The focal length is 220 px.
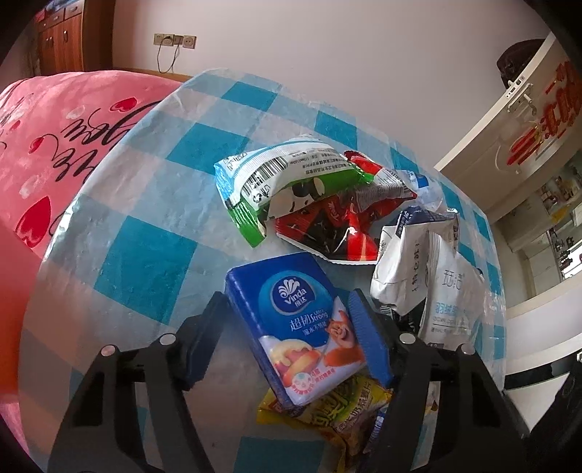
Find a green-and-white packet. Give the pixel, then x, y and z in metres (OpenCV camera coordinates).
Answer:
[276, 181], at (-0.007, -0.032, 0.127)

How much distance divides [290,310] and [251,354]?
44 millimetres

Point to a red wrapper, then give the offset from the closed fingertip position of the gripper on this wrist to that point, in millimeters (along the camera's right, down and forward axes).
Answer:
(327, 229), offset (28, -41, 23)

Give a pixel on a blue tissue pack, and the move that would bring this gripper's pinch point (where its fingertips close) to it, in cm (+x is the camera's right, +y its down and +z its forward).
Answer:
(294, 327), offset (0.4, 0.7, -3.3)

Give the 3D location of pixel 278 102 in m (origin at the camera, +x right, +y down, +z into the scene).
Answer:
(-0.011, -0.166, 0.238)

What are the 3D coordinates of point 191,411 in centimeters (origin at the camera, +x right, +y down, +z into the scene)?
(-5.5, 9.9, 8.9)

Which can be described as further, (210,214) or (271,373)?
(210,214)

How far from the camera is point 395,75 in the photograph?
0.861m

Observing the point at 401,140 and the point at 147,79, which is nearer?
the point at 147,79

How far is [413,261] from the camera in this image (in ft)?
0.379

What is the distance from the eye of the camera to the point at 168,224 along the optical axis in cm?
13.4

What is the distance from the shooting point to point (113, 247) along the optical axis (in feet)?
0.370

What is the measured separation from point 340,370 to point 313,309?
0.033m

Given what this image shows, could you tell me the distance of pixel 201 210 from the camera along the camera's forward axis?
0.146 m

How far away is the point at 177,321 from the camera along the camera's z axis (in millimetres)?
111

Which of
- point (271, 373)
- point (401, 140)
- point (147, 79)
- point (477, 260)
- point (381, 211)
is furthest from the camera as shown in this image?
point (401, 140)

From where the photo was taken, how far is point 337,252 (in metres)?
0.147

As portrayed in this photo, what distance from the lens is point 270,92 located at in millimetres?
244

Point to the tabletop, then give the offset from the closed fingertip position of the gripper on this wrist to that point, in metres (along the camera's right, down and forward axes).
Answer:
(152,203), offset (-0.094, -0.059, 0.005)

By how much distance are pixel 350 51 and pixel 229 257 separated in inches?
49.38

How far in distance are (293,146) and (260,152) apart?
0.072 feet
